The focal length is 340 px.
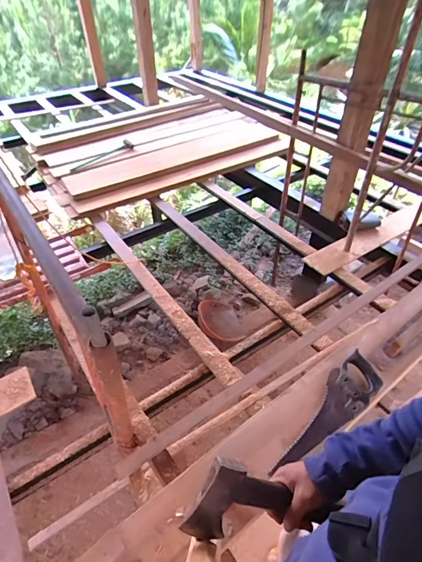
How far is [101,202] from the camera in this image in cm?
254.2

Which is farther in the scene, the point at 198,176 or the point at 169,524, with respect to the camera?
the point at 198,176

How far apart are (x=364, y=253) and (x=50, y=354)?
2.159 metres

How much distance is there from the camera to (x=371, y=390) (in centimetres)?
78.1

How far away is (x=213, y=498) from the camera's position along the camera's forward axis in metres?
0.468

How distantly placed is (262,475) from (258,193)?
2.345 metres

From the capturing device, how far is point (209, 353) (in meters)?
1.636

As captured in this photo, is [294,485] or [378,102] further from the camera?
[378,102]

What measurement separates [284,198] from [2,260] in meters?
1.976

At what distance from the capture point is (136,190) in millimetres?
2677

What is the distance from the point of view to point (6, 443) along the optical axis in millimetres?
2053

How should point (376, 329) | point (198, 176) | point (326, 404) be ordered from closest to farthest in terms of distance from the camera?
1. point (326, 404)
2. point (376, 329)
3. point (198, 176)

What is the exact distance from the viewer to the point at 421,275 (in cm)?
184.6

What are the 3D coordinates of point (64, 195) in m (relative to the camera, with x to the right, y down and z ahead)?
(-1.092, -0.638, 2.544)

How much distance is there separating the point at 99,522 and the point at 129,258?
1.483 meters

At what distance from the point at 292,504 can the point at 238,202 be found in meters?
2.260

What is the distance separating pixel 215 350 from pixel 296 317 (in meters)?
0.466

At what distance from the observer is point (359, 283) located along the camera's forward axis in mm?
1936

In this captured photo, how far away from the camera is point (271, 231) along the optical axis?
93.27 inches

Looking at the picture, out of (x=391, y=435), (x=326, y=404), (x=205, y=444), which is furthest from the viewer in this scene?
(x=205, y=444)

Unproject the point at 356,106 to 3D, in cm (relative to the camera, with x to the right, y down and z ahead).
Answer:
(73.6, -88.7, 172.6)

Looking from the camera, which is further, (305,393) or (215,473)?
(305,393)

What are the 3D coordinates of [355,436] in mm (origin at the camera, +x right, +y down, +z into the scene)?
(211, 226, 497)
